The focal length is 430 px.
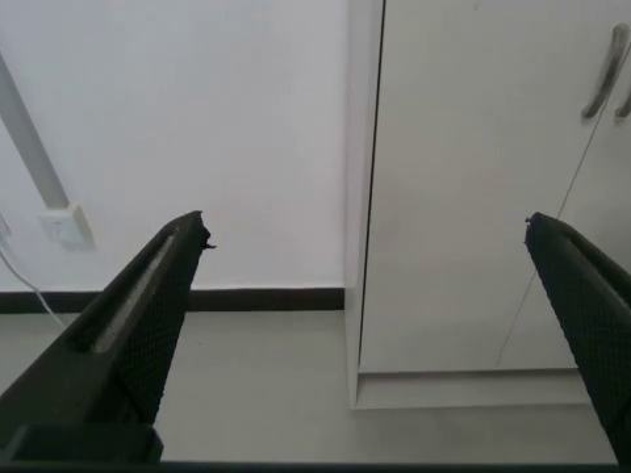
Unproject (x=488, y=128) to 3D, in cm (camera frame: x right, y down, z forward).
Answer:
(15.8, -9.9, 38.8)

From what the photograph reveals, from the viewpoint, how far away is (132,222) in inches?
28.99

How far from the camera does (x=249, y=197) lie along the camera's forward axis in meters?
0.709

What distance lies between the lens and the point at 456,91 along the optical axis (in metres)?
0.365

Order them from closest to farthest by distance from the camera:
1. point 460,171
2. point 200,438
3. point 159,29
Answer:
point 460,171
point 159,29
point 200,438

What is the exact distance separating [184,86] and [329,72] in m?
0.200

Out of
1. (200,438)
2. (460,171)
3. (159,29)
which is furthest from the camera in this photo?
(200,438)

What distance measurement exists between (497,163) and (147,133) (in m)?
0.488

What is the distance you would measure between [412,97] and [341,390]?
53.9 cm

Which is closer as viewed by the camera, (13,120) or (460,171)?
(460,171)

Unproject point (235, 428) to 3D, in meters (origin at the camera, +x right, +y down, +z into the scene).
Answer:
(-0.129, 0.310, 0.688)

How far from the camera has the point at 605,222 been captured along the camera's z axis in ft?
1.504

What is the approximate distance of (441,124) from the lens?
38.3 cm

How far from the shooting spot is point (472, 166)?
0.412m

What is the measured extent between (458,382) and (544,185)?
425 mm

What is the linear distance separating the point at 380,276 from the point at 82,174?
0.496 m

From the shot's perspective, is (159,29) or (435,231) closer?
(435,231)

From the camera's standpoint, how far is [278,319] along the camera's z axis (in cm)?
85.3

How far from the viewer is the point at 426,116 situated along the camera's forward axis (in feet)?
1.241

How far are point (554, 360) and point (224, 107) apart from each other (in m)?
0.613

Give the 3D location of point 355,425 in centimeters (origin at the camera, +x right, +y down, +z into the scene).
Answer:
(6.4, 30.8, 69.3)

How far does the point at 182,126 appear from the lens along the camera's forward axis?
25.02 inches

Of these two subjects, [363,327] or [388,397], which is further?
[388,397]
